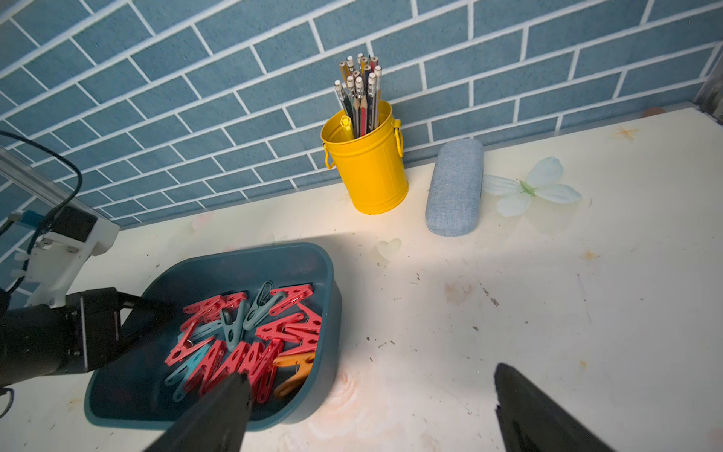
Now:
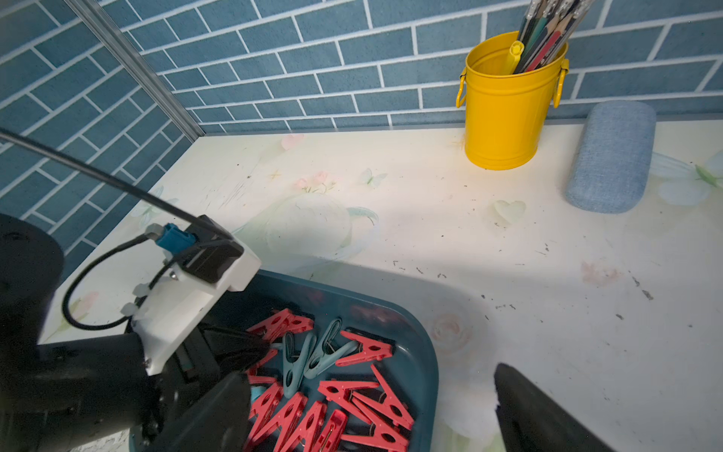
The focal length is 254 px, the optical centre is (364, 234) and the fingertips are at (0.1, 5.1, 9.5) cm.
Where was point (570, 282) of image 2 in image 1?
[437, 305]
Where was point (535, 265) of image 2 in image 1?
[409, 296]
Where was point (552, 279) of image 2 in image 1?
[423, 306]
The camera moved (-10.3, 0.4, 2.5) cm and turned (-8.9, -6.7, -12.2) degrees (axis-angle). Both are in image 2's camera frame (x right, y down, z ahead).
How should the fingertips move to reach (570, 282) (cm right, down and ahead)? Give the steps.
Match in image 1: (437, 305)
Lens distortion: small
Without the rotation = (437, 305) rotated by (8.9, 6.7, 12.2) degrees = (454, 283)
Disparity in x = 454 − 570 = -116 px
Pixels from centre = 454 − 364 = 90 px
Depth = (focal length × move right − pixels from centre × move ahead) / disparity = (254 × (-10.3) − 90 × 2.5) / (-116) = (-2616.2 − 225) / (-116) = -2841.2 / (-116) = 24.5 cm
Right of the camera ≈ 19.9 cm
Down from the camera ≈ 4.3 cm
From the fingertips = (right, down, depth) − fingertips = (19.9, 4.3, 24.5) − (0.1, 5.1, 9.5) = (19.8, -0.8, 15.0) cm
If I closed now, would that point be between the fingertips? no
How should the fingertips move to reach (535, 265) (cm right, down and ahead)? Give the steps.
Match in image 1: (409, 296)
Lens distortion: small
Without the rotation = (409, 296) rotated by (8.9, 6.7, 12.2) degrees = (428, 268)
Disparity in x = 428 − 535 = -107 px
Pixels from centre = 428 − 364 = 64 px
Depth = (focal length × move right − pixels from centre × move ahead) / disparity = (254 × (-10.3) − 64 × 2.5) / (-107) = (-2616.2 − 160) / (-107) = -2776.2 / (-107) = 25.9 cm
Right of the camera ≈ 17.4 cm
Down from the camera ≈ 3.0 cm
From the fingertips = (right, down, depth) − fingertips = (17.4, 3.0, 25.9) − (0.1, 5.1, 9.5) = (17.3, -2.1, 16.4) cm
If I closed now, would that point be between the fingertips? no
